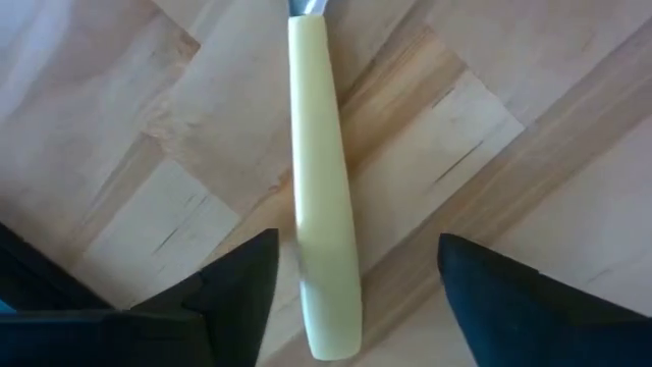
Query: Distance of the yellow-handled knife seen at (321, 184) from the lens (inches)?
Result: 3.8 in
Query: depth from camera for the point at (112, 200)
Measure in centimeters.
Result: 11.5 cm
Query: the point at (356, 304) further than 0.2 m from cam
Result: No
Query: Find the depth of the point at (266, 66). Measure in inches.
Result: 3.8 in
